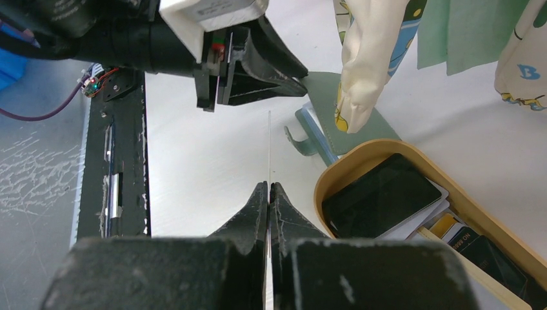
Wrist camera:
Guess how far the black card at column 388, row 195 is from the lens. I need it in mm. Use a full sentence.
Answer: The estimated depth of the black card at column 388, row 195 from the camera is 238mm.
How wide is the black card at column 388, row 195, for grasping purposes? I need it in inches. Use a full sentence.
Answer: To grasp the black card at column 388, row 195, the gripper must open about 2.0in.
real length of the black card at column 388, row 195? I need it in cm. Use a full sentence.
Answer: Based on the photo, the length of the black card at column 388, row 195 is estimated at 8.9cm.
